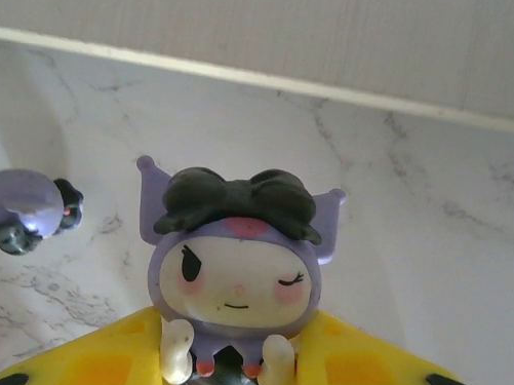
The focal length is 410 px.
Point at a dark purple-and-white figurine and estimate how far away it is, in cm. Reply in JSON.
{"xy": [242, 245], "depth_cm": 7.5}
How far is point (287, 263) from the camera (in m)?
0.075
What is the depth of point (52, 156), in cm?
21.2
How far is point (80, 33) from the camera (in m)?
0.145
